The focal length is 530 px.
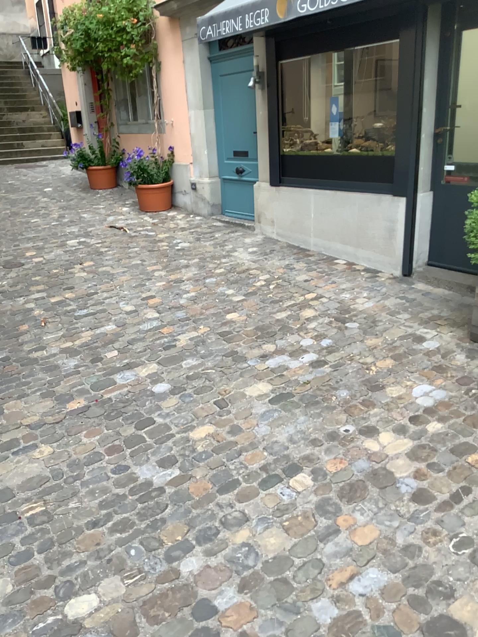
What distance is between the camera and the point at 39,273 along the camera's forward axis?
484 centimetres

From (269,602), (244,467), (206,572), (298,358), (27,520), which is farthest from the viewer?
(298,358)

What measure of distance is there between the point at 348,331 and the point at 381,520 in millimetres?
1648

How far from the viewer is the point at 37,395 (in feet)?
9.71

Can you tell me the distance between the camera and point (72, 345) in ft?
11.5

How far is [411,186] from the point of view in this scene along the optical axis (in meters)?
4.17

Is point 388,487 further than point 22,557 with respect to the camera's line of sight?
Yes

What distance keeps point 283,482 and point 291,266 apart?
2856 mm

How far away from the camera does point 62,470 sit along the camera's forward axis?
7.73ft

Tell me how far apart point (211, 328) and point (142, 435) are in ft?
3.97

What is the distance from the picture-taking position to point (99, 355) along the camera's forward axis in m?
3.36

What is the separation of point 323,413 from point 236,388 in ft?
1.70

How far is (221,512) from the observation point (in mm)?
2082

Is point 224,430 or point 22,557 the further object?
point 224,430

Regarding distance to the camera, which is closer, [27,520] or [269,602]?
[269,602]

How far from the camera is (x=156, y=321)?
3807 millimetres

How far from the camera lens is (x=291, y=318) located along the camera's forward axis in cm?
374

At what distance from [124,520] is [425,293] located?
9.55 feet

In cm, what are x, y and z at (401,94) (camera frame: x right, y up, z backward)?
(125, 167, -406)

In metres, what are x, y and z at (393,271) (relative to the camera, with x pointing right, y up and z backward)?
(1.30, 0.34, -4.43)

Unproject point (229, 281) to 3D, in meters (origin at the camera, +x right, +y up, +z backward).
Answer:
(-0.08, 0.26, -4.51)

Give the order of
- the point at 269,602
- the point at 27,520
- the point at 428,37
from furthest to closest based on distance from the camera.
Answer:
1. the point at 428,37
2. the point at 27,520
3. the point at 269,602

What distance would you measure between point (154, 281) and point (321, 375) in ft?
6.76
